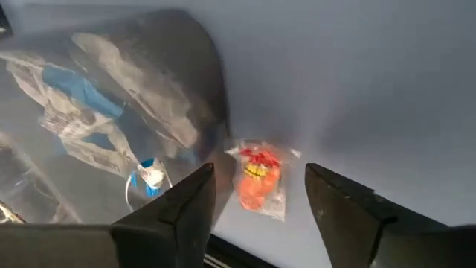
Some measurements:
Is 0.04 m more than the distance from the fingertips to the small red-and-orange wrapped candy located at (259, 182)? Yes
